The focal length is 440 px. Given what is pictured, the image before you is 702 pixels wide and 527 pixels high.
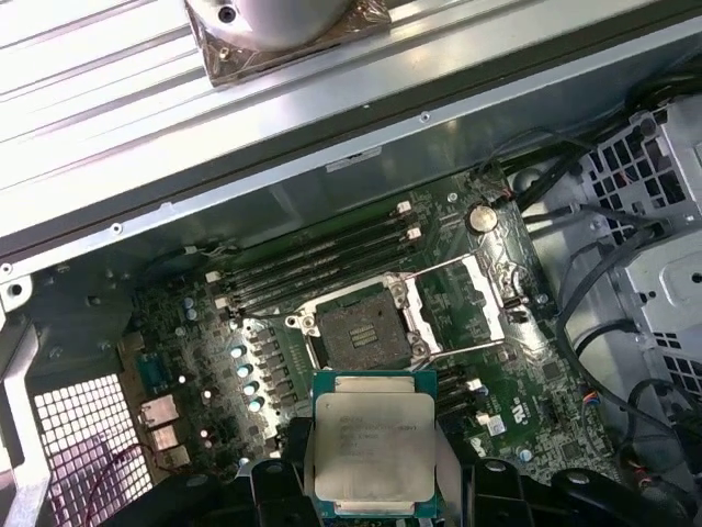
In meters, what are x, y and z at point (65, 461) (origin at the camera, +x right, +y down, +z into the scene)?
(-0.144, 0.099, 0.220)

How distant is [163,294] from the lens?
0.33m

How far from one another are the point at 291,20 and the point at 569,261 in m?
0.28

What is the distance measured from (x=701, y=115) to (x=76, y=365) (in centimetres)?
38.8

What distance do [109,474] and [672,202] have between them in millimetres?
371

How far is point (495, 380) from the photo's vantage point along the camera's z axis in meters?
0.32

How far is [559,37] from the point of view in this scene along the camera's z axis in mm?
184

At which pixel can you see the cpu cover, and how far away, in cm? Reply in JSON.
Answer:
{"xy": [460, 295], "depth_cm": 32.5}

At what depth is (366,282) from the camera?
1.067 ft

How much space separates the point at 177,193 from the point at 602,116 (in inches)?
12.23

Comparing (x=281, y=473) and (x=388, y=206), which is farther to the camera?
(x=388, y=206)

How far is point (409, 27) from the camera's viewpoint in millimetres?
363

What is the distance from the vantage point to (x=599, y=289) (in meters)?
0.34

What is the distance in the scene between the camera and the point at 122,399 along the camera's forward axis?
28.6cm

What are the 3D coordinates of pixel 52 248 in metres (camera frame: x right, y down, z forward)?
(-0.125, -0.008, 0.182)

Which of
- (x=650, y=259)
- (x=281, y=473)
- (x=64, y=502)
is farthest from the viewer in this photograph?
(x=650, y=259)

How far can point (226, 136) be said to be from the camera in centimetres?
36.0
